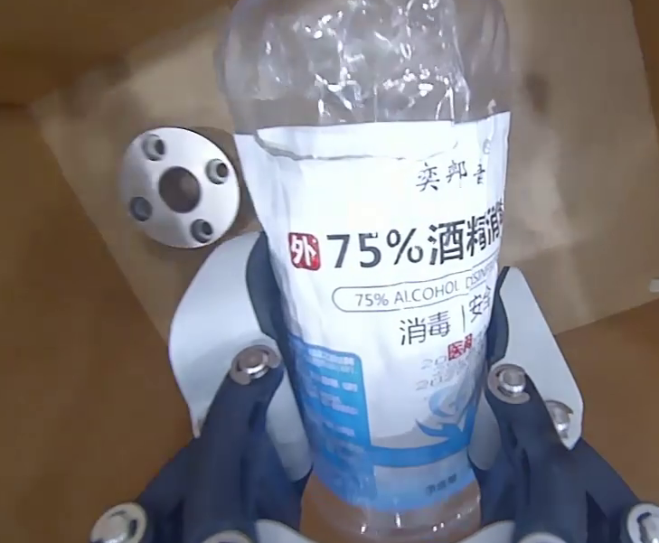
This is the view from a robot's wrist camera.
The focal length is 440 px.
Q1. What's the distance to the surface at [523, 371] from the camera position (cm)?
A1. 8.6 cm.

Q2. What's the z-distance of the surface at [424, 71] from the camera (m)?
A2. 0.072 m.

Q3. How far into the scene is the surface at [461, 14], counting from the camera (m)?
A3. 0.073 m.

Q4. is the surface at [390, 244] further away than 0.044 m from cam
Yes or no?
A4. Yes.

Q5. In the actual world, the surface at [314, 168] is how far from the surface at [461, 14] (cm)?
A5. 3.7 cm.

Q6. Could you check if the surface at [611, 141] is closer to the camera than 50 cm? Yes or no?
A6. Yes.

